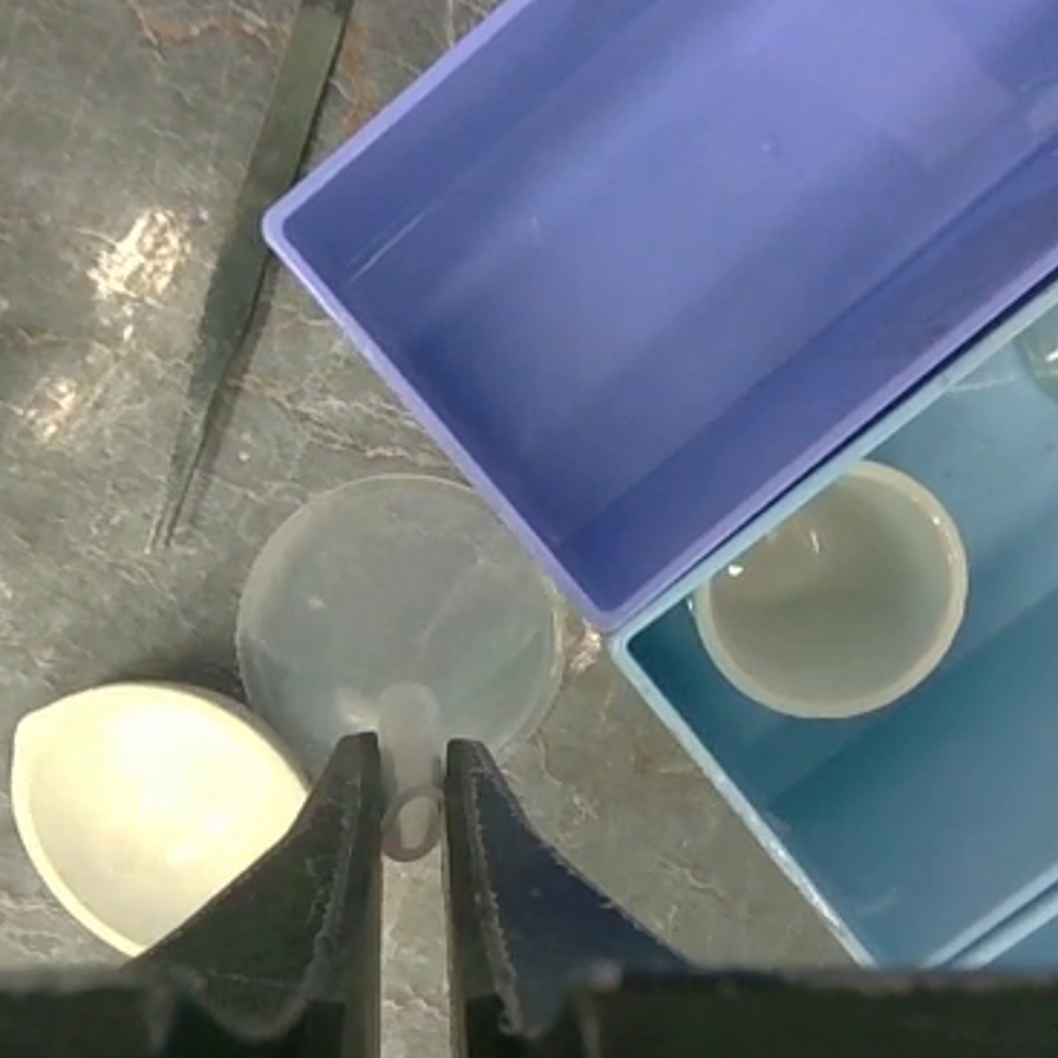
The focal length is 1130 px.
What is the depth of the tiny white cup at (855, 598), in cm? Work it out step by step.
Physical size ≈ 4.5 cm
Edges: (738, 690), (952, 523)
Apparent size = √((952 - 738)² + (690 - 523)²) = 271 px
Depth = focal length · physical size / apparent size = 1130 · 4.5 / 271 = 18.8 cm
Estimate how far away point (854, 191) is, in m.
0.214
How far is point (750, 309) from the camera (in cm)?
21.8
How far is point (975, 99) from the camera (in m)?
0.212
